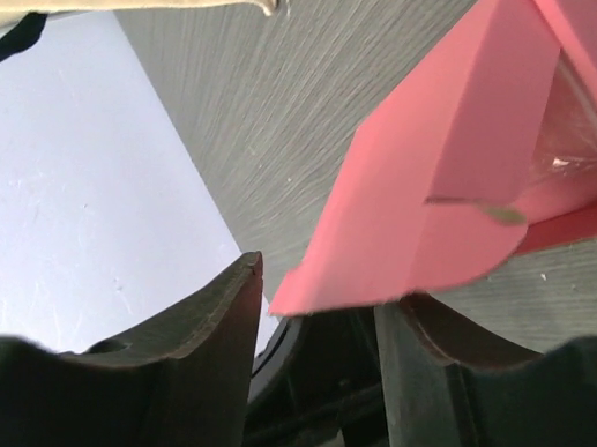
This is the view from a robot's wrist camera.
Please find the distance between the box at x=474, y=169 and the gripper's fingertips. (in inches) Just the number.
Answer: 2.4
